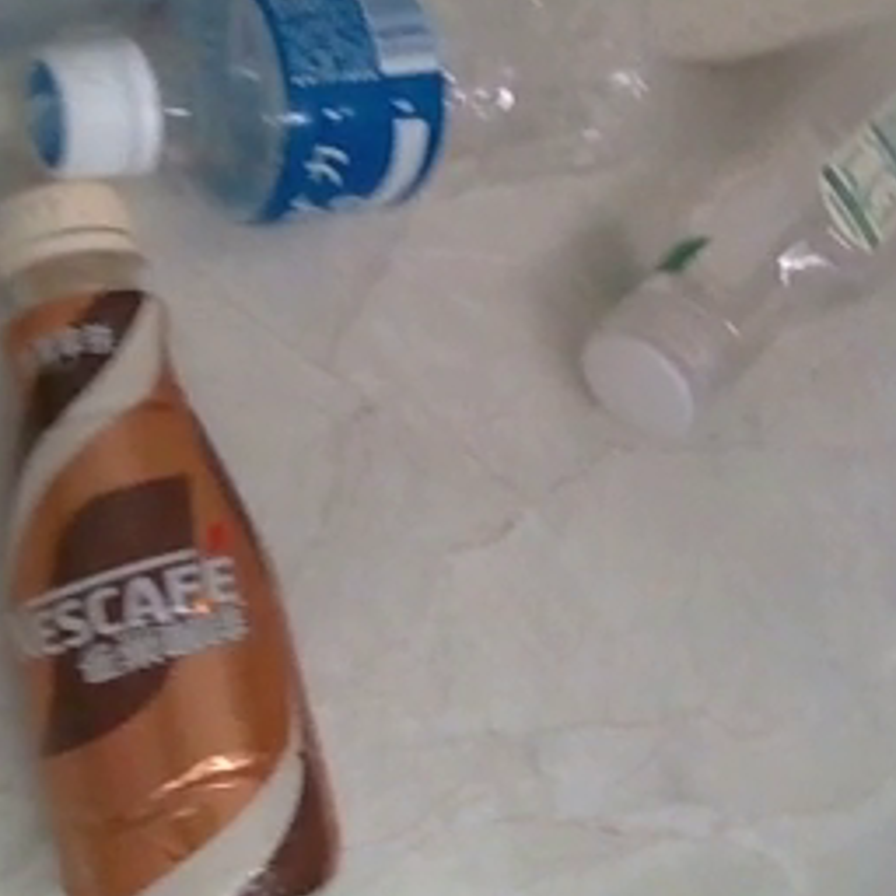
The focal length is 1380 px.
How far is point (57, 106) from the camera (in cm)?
29.9
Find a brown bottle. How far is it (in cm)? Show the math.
Pixel: (190, 810)
Edges: (13, 590), (256, 538)
Span in the image = √((256 − 13)² + (590 − 538)²) = 249 px
True span ≈ 5.1 cm
Depth = focal length × true span / span in the image = 1380 × 5.1 / 249 = 28.3 cm
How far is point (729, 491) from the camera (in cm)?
44.0
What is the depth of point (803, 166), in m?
0.402
